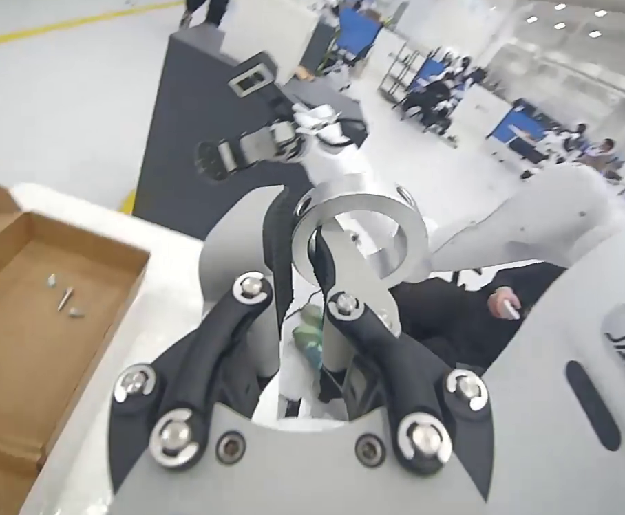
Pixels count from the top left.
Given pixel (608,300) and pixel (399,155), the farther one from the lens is pixel (399,155).
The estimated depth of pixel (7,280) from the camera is 490 millimetres.
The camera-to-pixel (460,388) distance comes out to 78 millimetres.
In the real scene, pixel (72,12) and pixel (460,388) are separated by 4359 millimetres, point to point.
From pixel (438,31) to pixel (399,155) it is 4003 millimetres.
